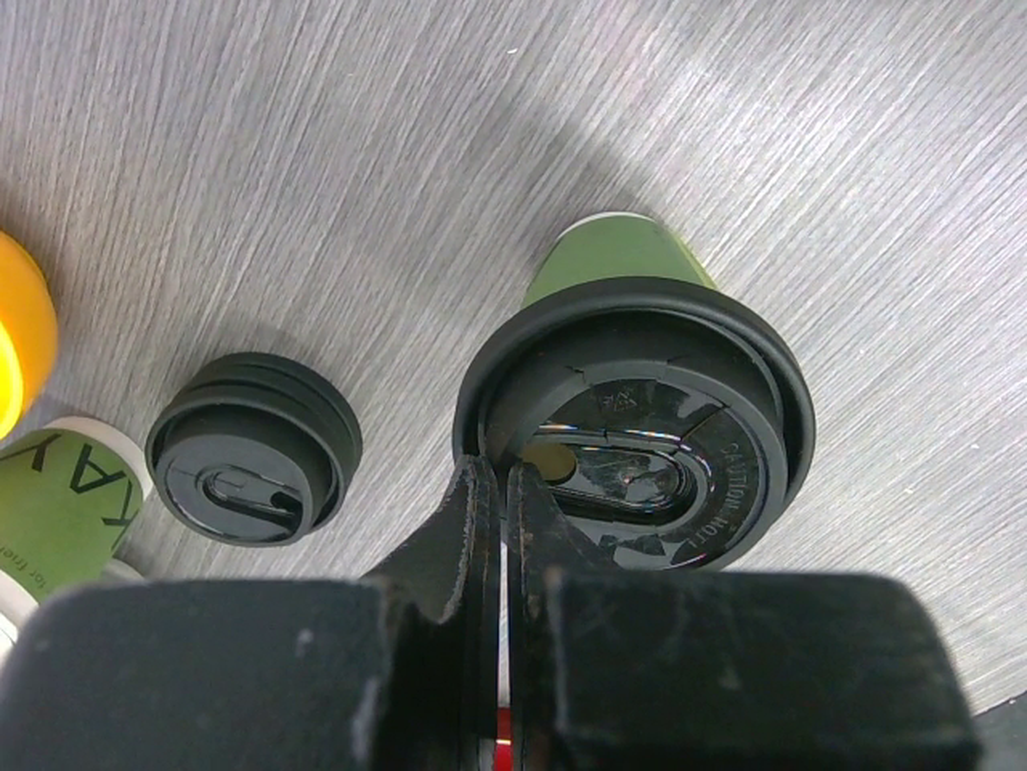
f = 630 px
The width of the black lid at (254, 448) is 8.4 centimeters.
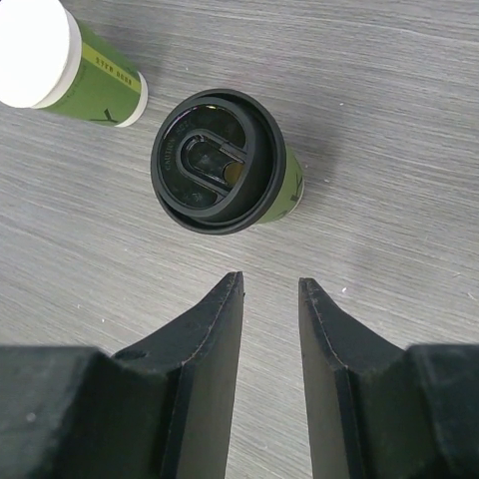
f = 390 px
The width of the lid at (213, 152) is 7.1 centimeters.
